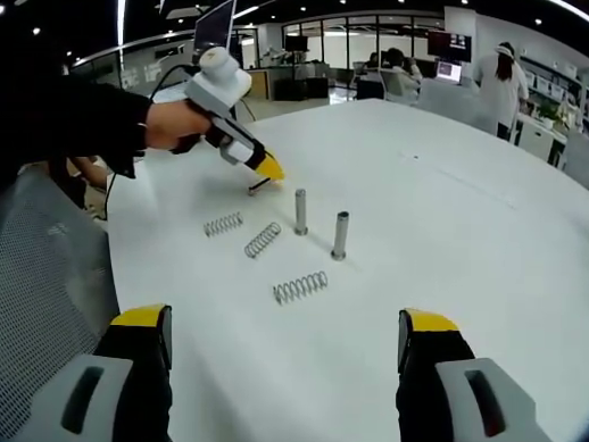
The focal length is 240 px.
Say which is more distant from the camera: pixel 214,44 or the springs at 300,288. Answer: Pixel 214,44 is further.
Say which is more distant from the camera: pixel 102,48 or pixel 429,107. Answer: Pixel 102,48 is further.
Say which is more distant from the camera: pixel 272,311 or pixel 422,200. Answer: Pixel 422,200 is further.
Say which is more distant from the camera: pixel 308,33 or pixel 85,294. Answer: Pixel 308,33 is further.
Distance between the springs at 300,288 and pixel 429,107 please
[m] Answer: It's about 1.14 m.
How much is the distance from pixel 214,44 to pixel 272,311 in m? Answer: I get 0.67 m.
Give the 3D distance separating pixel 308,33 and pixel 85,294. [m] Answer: Somewhere around 6.78 m.
